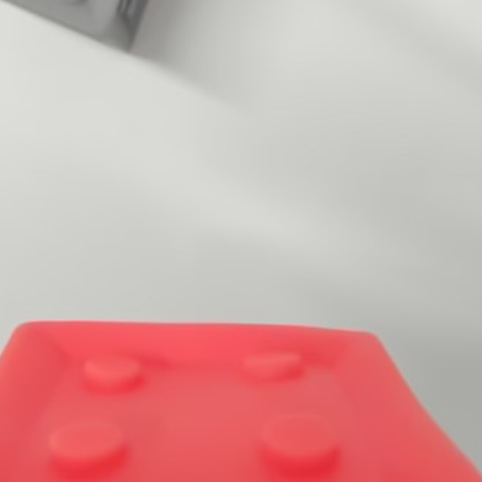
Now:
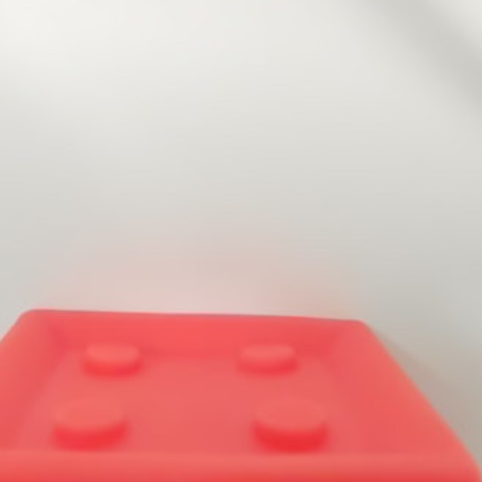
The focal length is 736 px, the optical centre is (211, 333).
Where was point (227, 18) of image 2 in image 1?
[225, 261]
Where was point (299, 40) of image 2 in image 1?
[256, 264]
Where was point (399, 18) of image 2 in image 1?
[296, 249]
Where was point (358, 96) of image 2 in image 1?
[285, 281]
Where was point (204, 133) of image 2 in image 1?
[223, 307]
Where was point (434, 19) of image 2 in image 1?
[310, 247]
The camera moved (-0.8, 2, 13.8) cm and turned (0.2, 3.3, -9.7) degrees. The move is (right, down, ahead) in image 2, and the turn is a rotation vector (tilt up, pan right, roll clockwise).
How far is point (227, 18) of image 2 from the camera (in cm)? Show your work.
In image 1: (225, 261)
Lens distortion: small
Corrected for the turn = (225, 261) rotated by (-0.2, -3.3, 9.7) degrees = (195, 263)
Shift in y = 263 - 18 = 245 px
Pixels from centre = 263 - 333 = -70 px
Depth = (focal length · move down - pixels from centre · move ahead) / shift = (736 · 2 - (-70) · 13.8) / 245 = (1472 - (-966)) / 245 = 2438 / 245 = 10.0 cm
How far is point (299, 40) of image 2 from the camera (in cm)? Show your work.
In image 1: (256, 264)
Lens distortion: small
Corrected for the turn = (256, 264) rotated by (-0.2, -3.3, 9.7) degrees = (224, 272)
Shift in y = 272 - 40 = 232 px
Pixels from centre = 272 - 333 = -61 px
Depth = (focal length · move down - pixels from centre · move ahead) / shift = (736 · 2 - (-61) · 13.8) / 232 = (1472 - (-841.8)) / 232 = 2313.8 / 232 = 10.0 cm
